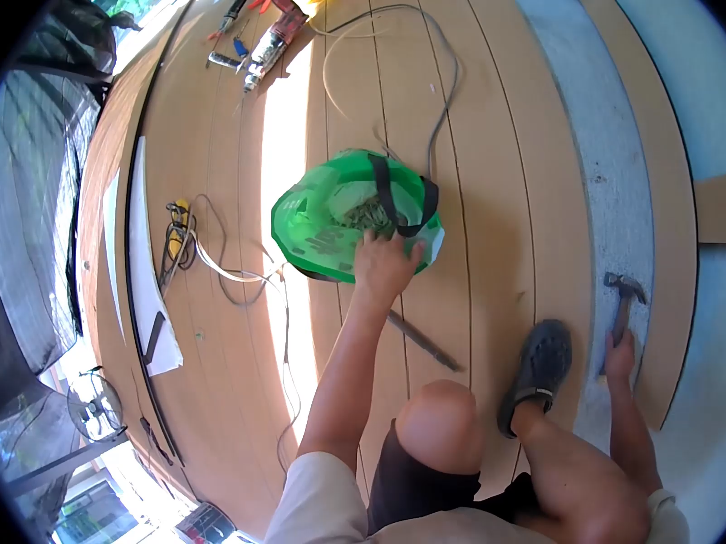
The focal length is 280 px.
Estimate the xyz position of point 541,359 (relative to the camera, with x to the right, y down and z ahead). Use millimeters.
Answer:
(370, 182, 474)

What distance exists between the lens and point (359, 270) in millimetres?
443

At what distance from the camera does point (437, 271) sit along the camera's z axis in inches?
23.55

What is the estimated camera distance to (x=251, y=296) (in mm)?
745

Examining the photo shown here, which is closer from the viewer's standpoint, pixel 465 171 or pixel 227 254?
pixel 465 171

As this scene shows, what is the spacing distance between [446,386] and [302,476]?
243 mm

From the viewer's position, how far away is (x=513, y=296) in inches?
21.28

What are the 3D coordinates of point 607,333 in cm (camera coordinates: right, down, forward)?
(59.2, 14.6, 47.3)

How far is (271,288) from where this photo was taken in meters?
0.722

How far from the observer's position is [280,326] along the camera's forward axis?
2.365ft

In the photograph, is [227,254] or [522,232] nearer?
[522,232]

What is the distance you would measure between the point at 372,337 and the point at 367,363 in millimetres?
39

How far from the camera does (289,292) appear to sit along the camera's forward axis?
0.705 metres

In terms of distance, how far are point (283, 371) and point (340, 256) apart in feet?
1.363

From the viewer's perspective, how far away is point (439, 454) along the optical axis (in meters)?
0.318

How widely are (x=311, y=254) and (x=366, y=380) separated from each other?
0.241 meters

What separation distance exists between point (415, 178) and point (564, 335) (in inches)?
17.30

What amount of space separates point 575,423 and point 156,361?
5.077 ft

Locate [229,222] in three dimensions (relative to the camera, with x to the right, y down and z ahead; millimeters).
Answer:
(-400, -148, 758)

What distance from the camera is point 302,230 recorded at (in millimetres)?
542
